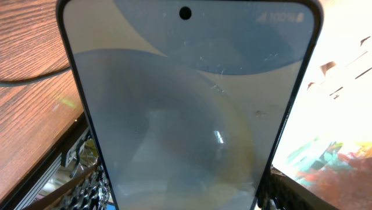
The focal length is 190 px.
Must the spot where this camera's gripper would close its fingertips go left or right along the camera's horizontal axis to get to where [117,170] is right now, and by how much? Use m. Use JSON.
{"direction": "left", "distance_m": 0.030}

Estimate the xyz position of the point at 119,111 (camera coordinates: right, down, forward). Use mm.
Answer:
(-24, 2, 68)

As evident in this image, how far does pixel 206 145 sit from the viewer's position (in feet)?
0.242

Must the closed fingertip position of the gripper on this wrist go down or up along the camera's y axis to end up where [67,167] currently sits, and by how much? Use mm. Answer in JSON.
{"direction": "down", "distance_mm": 91}

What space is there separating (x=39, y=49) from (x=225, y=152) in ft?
0.647

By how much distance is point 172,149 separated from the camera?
0.247 feet

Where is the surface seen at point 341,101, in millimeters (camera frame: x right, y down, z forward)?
(755, -17, 915)

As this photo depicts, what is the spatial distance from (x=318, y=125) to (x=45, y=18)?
1240 mm

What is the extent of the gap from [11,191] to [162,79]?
35.6cm

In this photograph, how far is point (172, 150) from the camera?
0.076m

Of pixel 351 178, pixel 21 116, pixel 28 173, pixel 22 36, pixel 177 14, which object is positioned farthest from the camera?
pixel 351 178

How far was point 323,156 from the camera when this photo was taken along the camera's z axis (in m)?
1.191

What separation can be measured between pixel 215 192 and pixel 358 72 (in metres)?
1.041

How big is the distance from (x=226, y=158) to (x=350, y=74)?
1.035 meters

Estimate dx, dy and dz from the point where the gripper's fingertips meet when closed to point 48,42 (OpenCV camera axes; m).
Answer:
(-0.134, -0.095, 0.086)

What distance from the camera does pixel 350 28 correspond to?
2.314 ft

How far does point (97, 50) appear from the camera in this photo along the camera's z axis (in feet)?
0.189

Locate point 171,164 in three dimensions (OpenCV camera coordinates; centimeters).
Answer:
(-0.6, 2.5, 7.9)

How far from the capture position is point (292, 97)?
0.205 ft

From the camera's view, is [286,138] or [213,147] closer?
[213,147]

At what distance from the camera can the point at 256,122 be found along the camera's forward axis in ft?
0.223

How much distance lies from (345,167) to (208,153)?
1.578 m

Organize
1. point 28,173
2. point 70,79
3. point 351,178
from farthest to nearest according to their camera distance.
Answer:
1. point 351,178
2. point 28,173
3. point 70,79

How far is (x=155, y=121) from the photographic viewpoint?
0.069m

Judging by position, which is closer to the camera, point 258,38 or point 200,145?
point 258,38

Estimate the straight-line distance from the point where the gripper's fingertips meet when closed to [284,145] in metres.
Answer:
1.282

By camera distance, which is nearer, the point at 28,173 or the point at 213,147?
the point at 213,147
